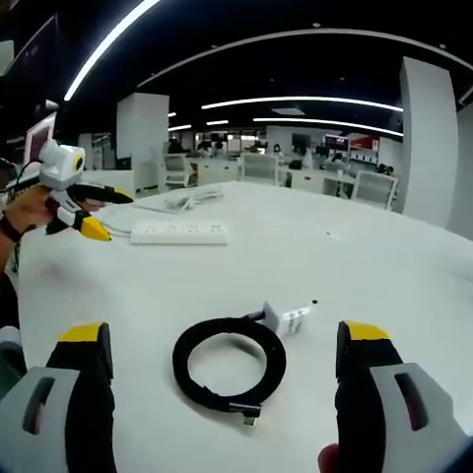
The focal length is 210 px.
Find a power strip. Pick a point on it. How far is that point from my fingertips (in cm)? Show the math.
Where the fingertips would meet: at (242, 321), depth ~ 12.8 cm
Power strip: at (179, 232), depth ~ 41.9 cm
Forward = object depth - fingertip depth = 41.9 - 12.8 = 29.1 cm
Right of the fingertips ~ -10.3 cm
Down from the fingertips ~ -6.4 cm
Total distance = sqrt(forward**2 + right**2 + down**2) = sqrt(29.1**2 + (-10.3)**2 + (-6.4)**2) = 31.5 cm
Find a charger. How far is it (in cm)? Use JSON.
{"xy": [287, 317], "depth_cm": 18.7}
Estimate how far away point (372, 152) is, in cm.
399.6
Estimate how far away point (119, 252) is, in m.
0.375
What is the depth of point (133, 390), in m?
0.136
